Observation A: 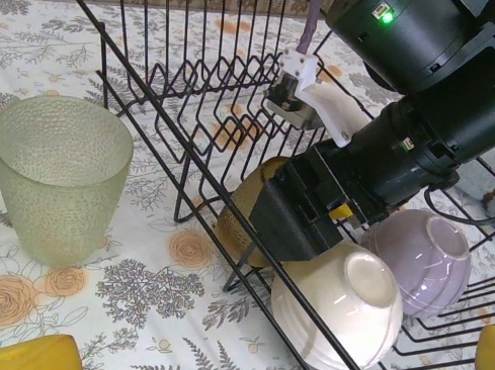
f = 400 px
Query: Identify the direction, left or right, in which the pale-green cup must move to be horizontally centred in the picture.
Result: right
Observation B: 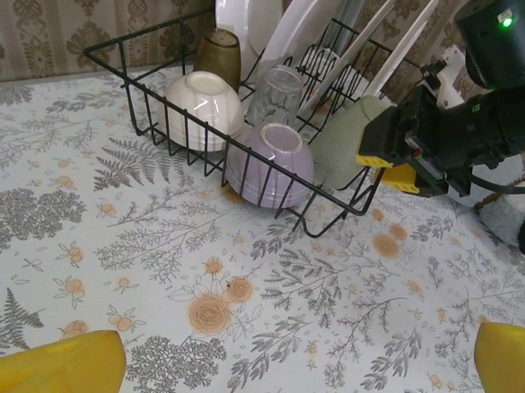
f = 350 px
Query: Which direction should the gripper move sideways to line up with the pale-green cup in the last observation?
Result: right
